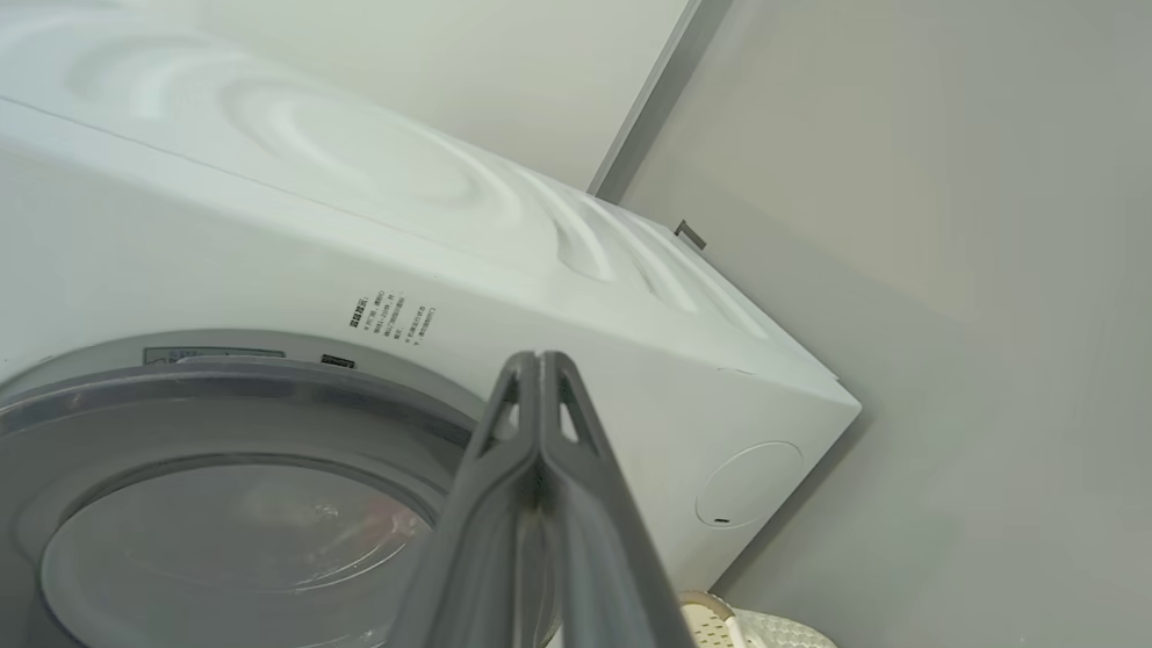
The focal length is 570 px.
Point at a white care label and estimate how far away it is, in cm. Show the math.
Pixel: (387, 314)
Endpoints: (355, 302), (429, 327)
Apparent size = sqrt((429 - 355)^2 + (327 - 302)^2) = 78 px
Actual size: about 4.2 cm
Distance from the camera = focal length * actual size / apparent size = 570 * 4.2 / 78 = 30.7 cm
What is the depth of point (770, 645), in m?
0.40
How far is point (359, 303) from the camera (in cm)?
31.2
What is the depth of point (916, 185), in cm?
52.9
